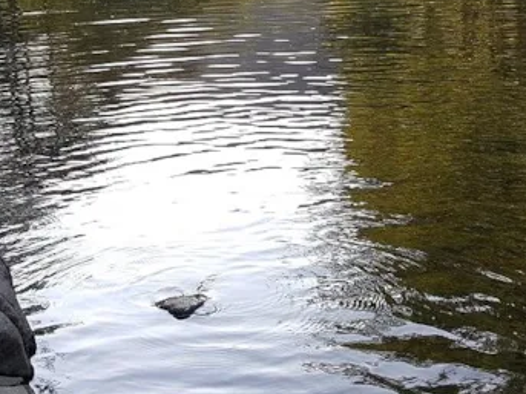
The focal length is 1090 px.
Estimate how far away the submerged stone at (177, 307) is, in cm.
614.8
